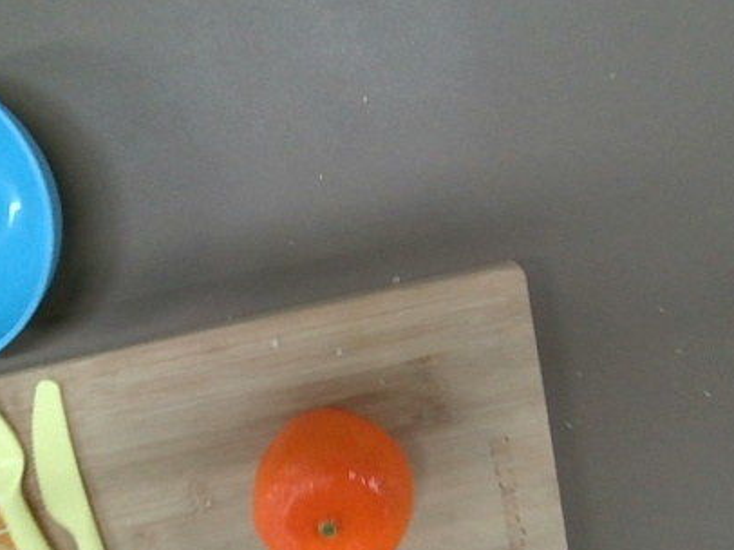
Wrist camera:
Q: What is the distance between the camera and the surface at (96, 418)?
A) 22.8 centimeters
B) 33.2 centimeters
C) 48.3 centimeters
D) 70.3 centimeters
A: B
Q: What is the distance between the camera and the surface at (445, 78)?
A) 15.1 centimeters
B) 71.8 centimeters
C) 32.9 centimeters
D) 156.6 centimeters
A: C
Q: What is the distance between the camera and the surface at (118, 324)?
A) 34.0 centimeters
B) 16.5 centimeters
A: A
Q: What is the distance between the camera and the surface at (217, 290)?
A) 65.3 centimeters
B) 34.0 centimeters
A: B
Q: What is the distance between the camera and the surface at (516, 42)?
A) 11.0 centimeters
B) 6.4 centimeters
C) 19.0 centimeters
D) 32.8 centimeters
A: D
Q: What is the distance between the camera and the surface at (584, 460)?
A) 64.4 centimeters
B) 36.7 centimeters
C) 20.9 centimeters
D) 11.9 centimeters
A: B
